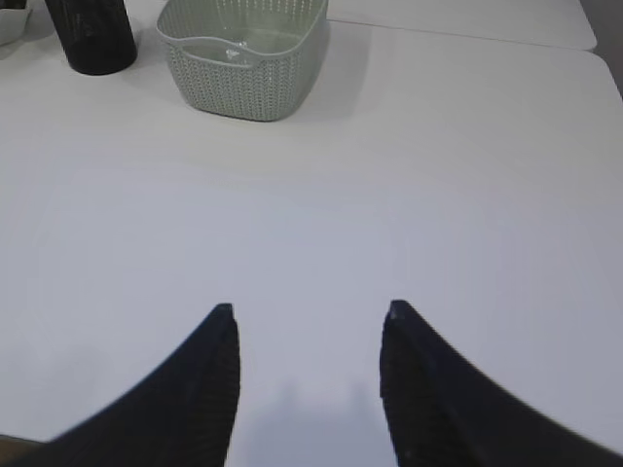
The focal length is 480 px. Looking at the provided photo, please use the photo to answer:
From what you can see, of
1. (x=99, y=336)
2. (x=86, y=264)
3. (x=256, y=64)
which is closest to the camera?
(x=99, y=336)

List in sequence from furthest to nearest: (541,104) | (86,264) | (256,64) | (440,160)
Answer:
(541,104) > (440,160) > (256,64) > (86,264)

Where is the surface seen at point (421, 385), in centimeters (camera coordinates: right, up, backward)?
(2.0, -3.1, -8.7)

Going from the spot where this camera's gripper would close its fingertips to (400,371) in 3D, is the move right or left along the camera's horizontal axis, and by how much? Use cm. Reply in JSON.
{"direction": "right", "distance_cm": 2.0}

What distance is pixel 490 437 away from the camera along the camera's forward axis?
0.214 ft

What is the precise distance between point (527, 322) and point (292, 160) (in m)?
0.26

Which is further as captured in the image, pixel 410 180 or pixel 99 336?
pixel 410 180

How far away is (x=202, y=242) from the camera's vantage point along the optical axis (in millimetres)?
412

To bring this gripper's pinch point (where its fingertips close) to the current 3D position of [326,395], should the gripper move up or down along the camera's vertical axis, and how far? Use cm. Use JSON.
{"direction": "down", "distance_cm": 10.0}

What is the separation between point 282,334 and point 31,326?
0.19 metres

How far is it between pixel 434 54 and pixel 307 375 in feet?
1.47

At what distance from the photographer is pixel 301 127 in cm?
51.5

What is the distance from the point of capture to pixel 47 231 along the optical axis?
16.23 inches

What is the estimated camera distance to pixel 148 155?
47.7 cm

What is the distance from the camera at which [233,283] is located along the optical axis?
388 mm

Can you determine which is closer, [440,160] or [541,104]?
[440,160]

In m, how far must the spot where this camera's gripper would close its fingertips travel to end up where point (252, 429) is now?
0.23

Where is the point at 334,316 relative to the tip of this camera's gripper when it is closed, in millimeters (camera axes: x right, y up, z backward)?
(17, -54, -253)

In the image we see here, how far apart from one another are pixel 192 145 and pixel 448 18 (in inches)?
16.37

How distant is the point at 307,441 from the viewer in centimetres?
31.6

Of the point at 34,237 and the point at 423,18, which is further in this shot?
the point at 423,18

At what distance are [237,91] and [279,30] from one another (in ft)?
0.62

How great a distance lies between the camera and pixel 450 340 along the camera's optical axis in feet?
1.20

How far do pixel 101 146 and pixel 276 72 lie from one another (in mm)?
191

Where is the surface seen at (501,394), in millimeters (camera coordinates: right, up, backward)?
(31, -29, -79)

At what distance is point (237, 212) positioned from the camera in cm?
43.6

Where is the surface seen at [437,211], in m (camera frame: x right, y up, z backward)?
(0.116, 0.004, -0.448)
